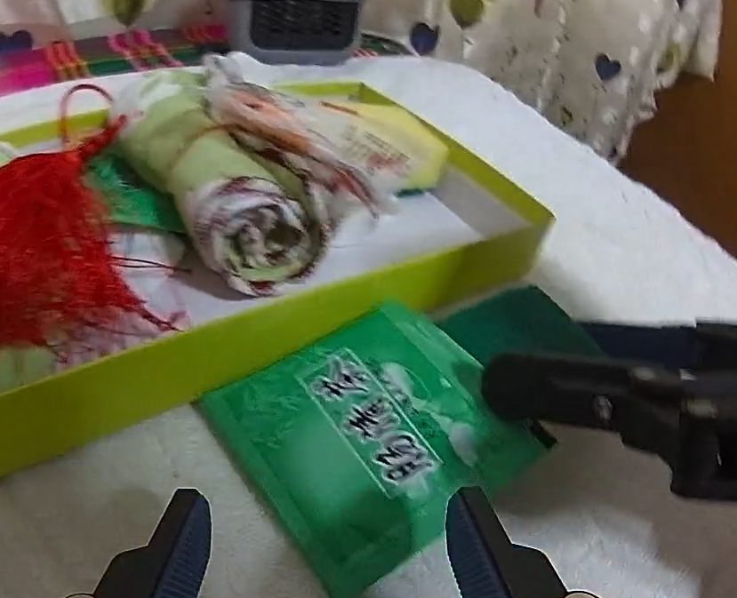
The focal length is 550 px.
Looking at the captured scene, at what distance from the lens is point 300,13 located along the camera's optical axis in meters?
0.408

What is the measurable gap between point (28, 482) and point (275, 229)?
11.3cm

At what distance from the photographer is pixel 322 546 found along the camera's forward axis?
0.425 feet

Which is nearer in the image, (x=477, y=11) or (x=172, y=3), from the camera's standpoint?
(x=172, y=3)

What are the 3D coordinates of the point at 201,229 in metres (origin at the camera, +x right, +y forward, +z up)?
(-0.052, 0.165, 0.022)

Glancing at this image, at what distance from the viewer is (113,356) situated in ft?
0.399

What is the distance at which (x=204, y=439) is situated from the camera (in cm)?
15.2

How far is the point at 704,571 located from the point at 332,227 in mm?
186

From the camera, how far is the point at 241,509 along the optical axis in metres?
0.139

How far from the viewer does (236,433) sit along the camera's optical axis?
149 mm

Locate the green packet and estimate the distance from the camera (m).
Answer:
[372,440], 0.144 m

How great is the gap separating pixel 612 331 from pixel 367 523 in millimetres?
119

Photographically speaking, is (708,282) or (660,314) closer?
(660,314)

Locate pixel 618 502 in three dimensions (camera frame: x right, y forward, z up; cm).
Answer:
(8.9, 16.9, -6.9)

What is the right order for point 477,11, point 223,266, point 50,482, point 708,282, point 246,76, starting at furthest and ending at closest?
point 477,11
point 708,282
point 246,76
point 223,266
point 50,482

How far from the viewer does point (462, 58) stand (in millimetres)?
717

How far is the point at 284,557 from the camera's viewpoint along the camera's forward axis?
0.432 feet

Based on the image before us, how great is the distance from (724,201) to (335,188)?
3.232 feet
